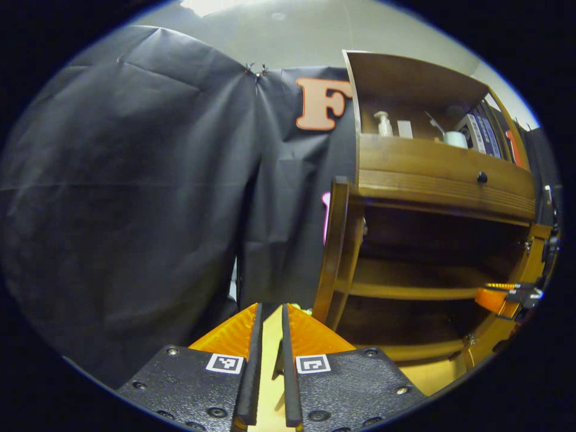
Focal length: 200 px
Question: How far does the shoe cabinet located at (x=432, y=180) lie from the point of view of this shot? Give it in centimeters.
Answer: 29.0cm

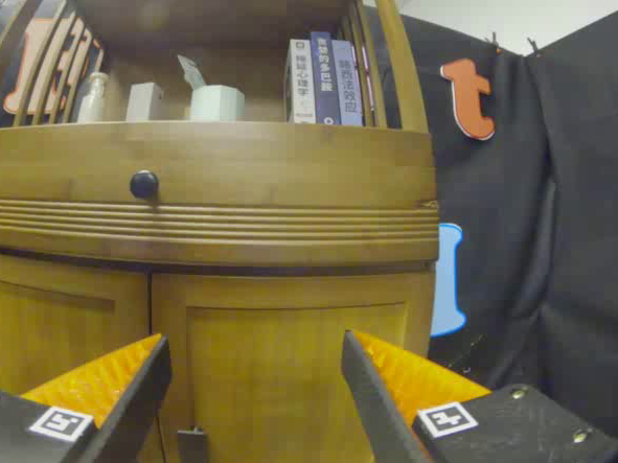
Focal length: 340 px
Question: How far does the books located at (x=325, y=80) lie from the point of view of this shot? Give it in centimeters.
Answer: 60.6cm

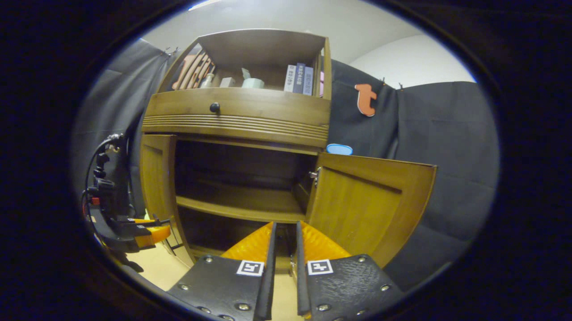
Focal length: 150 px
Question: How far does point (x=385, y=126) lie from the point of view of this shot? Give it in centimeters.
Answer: 75.8cm

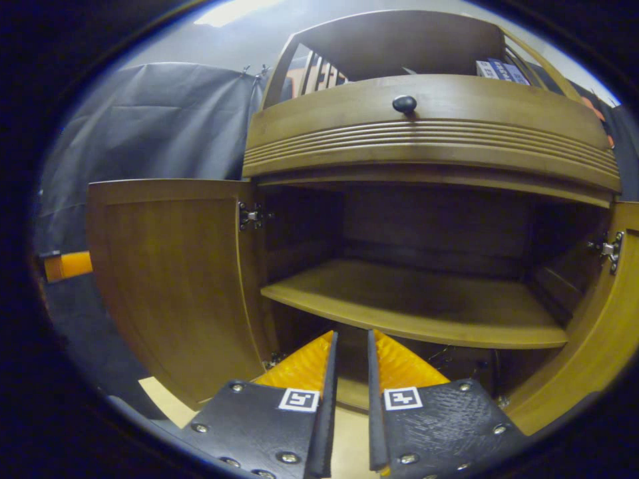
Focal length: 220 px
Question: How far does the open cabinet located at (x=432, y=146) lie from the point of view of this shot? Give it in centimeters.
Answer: 17.6cm

